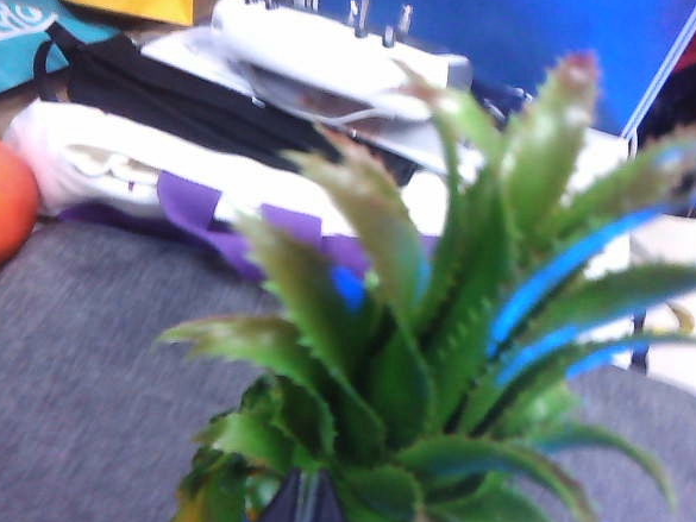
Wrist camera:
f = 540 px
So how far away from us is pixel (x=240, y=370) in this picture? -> ~27.9 centimeters
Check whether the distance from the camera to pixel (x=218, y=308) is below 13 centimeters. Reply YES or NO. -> NO
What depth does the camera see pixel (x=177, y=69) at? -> ~39.0 centimeters
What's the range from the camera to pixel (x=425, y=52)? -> ~35.8 centimeters
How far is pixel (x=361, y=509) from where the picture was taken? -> ~12.3 centimeters
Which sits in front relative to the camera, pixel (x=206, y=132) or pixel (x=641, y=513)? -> Pixel (x=641, y=513)
